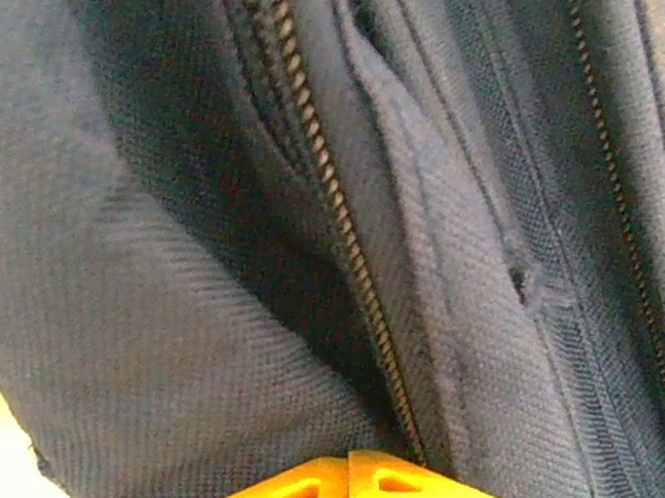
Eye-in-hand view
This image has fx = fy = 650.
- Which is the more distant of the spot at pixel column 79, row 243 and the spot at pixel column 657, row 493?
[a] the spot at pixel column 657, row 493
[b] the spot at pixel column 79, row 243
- [a]
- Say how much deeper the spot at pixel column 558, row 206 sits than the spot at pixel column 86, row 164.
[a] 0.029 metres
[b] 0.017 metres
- [a]
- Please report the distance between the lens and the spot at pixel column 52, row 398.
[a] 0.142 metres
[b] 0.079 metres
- [b]
